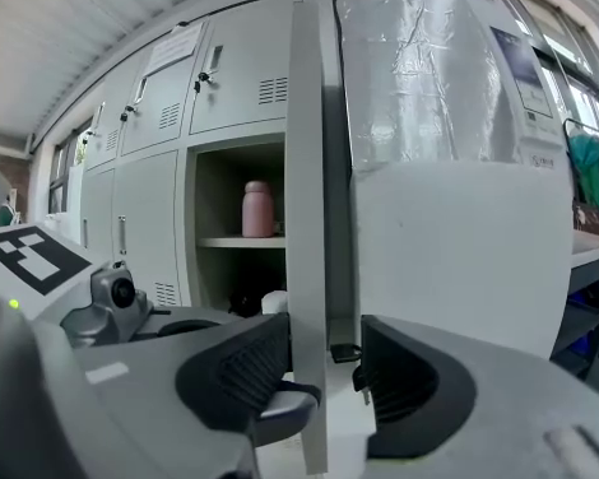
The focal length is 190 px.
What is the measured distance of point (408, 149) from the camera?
0.31 metres

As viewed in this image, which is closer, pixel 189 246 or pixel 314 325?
pixel 314 325

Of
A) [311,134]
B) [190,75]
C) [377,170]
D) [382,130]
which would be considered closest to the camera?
[311,134]

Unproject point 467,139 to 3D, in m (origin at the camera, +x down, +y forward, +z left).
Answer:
(-0.204, 0.277, -0.345)

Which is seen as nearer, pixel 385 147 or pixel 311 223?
pixel 311 223

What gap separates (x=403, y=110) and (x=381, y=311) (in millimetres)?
387

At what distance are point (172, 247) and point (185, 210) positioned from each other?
9.1 cm

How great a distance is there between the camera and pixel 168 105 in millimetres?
393

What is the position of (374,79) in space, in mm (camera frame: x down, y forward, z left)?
(-340, 308, -151)

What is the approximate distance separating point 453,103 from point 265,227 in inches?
20.35

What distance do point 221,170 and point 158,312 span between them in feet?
1.61

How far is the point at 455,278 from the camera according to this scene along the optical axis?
243mm

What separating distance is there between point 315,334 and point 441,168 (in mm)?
292

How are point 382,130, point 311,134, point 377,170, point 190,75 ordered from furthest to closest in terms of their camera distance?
1. point 190,75
2. point 382,130
3. point 377,170
4. point 311,134

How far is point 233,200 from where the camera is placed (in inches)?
24.21

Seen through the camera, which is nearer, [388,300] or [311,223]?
[311,223]

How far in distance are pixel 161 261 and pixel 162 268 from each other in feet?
0.05

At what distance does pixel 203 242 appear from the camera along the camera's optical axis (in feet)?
1.46

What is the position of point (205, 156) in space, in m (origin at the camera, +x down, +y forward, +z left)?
(-0.206, 0.447, 0.244)

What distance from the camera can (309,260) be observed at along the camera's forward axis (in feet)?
0.36

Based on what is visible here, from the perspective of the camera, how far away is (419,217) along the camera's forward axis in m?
0.25

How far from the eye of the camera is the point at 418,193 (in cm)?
24.6

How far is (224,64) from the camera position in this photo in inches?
13.80
